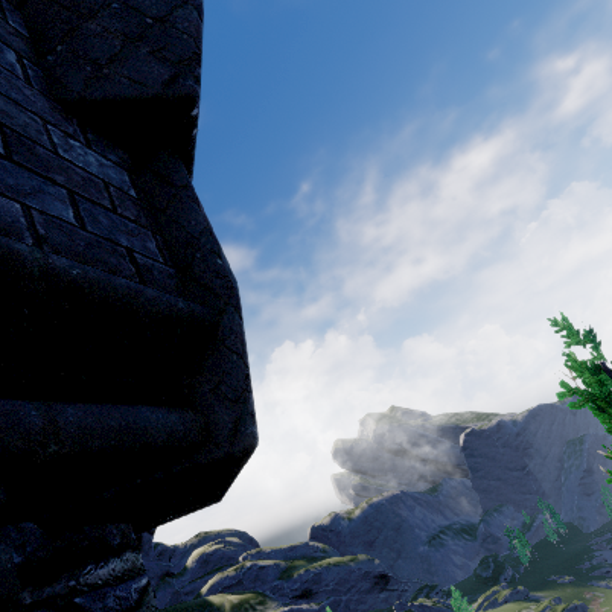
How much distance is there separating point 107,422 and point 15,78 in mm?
1211

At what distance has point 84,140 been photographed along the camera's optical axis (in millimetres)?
1849

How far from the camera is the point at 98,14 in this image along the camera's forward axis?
2.12 m

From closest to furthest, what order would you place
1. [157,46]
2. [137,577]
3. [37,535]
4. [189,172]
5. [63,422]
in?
[63,422], [37,535], [137,577], [157,46], [189,172]

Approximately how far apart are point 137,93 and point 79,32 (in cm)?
36

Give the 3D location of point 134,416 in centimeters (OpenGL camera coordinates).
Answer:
(-47, -31, -131)

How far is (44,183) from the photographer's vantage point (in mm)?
1481

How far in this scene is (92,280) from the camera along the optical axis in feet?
4.23

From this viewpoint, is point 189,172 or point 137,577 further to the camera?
point 189,172

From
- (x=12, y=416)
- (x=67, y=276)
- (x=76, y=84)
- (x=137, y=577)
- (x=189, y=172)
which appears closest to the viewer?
(x=12, y=416)

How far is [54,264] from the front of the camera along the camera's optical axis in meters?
1.20

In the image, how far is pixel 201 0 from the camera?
2417 millimetres

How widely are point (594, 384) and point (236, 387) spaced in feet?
13.8

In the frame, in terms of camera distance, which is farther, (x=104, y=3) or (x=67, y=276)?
(x=104, y=3)

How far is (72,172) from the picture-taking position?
5.40ft

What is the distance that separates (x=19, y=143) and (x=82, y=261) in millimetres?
399

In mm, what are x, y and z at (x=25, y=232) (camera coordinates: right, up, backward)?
(-717, 176, -1278)

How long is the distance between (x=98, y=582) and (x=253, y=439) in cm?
63

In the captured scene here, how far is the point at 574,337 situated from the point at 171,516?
436 centimetres

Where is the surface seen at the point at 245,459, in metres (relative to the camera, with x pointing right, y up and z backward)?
(-0.20, -0.52, -1.58)

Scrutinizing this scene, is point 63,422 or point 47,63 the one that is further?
point 47,63

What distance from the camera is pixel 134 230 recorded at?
1.78 metres

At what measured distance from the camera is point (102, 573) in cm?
140
